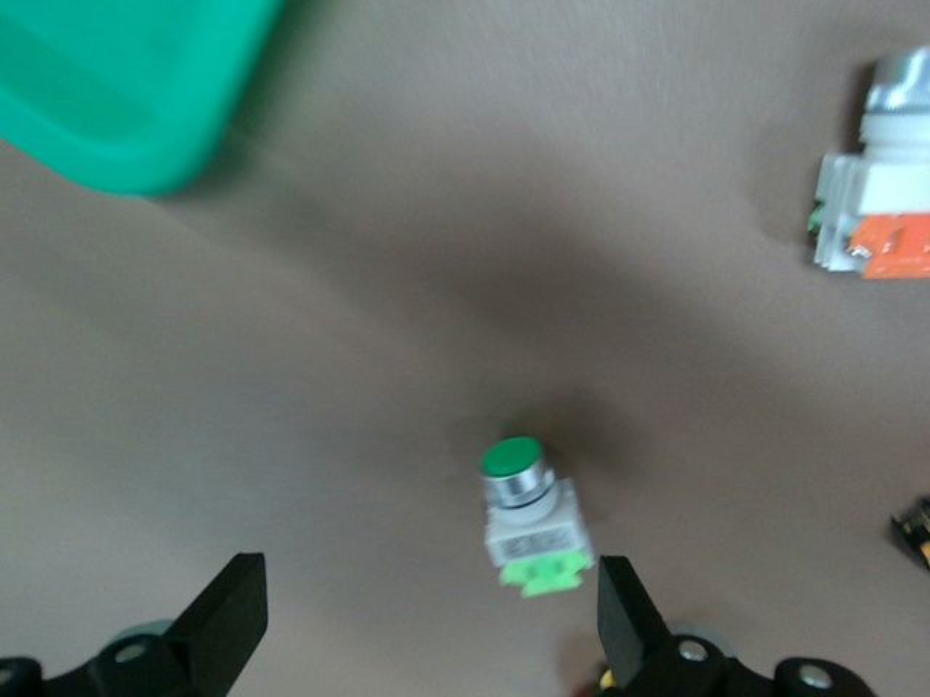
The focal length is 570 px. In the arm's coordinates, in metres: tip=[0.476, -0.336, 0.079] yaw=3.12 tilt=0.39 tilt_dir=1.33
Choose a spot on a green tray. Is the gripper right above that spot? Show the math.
Green tray: at (121, 90)
Going straight down, the gripper lands at: (460, 420)
Gap right in the image ≈ -0.111 m
Gap up in the image ≈ 0.127 m
Image right, in the arm's axes = (cos(yaw), sin(yaw)) = (cos(3.12), sin(3.12)) = (-1.000, 0.022)
Image up, in the arm's axes = (-sin(yaw), cos(yaw)) = (-0.022, -1.000)
Move = gap right * image right + gap up * image up = -0.111 * (-1.000, 0.022) + 0.127 * (-0.022, -1.000) = (0.108, -0.129) m
Target = tip + move = (0.476, -0.336) + (0.108, -0.129) = (0.584, -0.465) m
Length of the move = sqrt(0.108^2 + (-0.129)^2) = 0.168 m
Lined up (within 0.02 m)? 0.168 >= 0.02, so no
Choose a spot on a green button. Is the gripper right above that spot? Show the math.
Green button: at (518, 453)
Going straight down, the gripper lands at: (460, 420)
Gap right in the image ≈ 0.023 m
Gap up in the image ≈ -0.007 m
Image right, in the arm's axes = (cos(yaw), sin(yaw)) = (cos(3.12), sin(3.12)) = (-1.000, 0.022)
Image up, in the arm's axes = (-sin(yaw), cos(yaw)) = (-0.022, -1.000)
Move = gap right * image right + gap up * image up = 0.023 * (-1.000, 0.022) + (-0.007) * (-0.022, -1.000) = (-0.023, 0.008) m
Target = tip + move = (0.476, -0.336) + (-0.023, 0.008) = (0.453, -0.328) m
Length of the move = sqrt((-0.023)^2 + 0.008^2) = 0.024 m
Lined up (within 0.02 m)? 0.024 >= 0.02, so no
